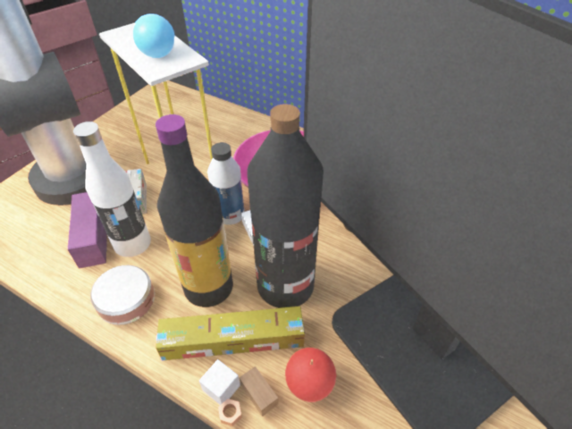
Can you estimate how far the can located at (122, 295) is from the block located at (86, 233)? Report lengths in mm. About 127 mm apart.
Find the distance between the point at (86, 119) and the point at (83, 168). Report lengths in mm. Estimated: 1521 mm.
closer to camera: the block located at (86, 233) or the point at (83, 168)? The block located at (86, 233), I think.
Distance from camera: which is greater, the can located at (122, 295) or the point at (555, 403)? The can located at (122, 295) is farther.
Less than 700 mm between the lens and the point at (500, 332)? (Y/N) Y.
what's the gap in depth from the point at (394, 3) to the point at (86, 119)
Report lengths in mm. Something like 1749 mm.
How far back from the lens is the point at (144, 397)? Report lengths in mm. 1433 mm.
